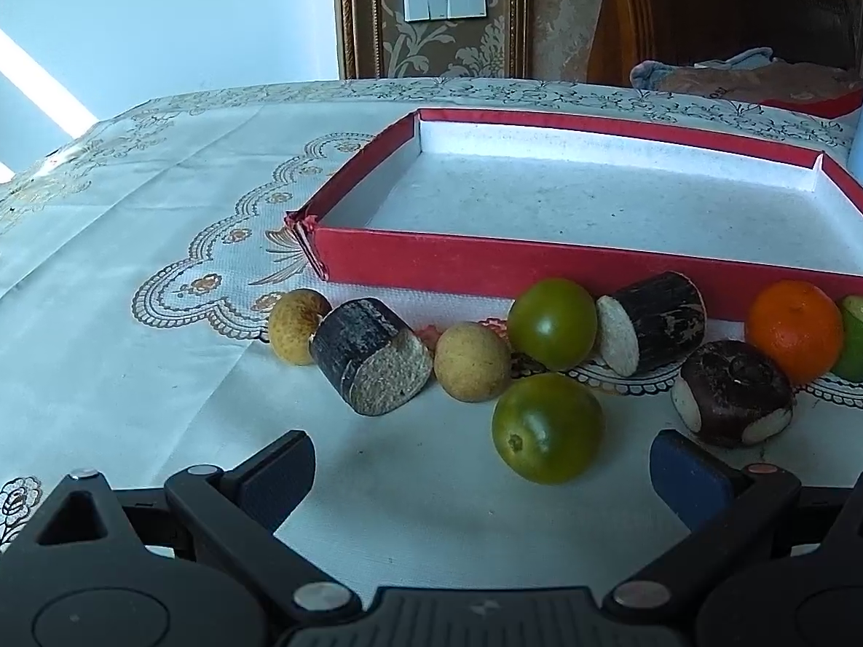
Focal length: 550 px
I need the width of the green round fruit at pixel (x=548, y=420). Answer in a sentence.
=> Measured across, the green round fruit at pixel (x=548, y=420) comes to 3.4 cm.
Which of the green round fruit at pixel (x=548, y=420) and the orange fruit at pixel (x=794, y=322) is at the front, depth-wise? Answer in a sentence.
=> Out of the green round fruit at pixel (x=548, y=420) and the orange fruit at pixel (x=794, y=322), closest to the camera is the green round fruit.
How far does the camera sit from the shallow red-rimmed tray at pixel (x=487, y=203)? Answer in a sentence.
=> The camera depth at the shallow red-rimmed tray at pixel (x=487, y=203) is 32.8 cm.
